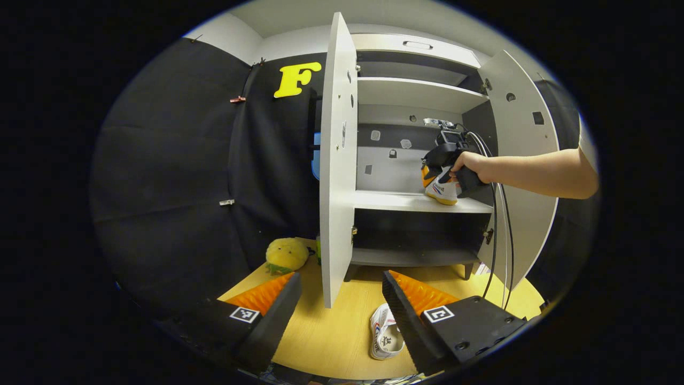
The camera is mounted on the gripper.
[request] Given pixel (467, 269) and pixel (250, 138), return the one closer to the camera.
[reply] I'd say pixel (467, 269).
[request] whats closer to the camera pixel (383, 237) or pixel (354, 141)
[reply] Pixel (354, 141) is closer to the camera.
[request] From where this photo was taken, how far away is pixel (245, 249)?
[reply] I'd estimate 89.5 centimetres.
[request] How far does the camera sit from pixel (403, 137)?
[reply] About 65.4 centimetres.
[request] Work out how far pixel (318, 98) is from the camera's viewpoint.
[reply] It's roughly 78.3 centimetres from the lens.
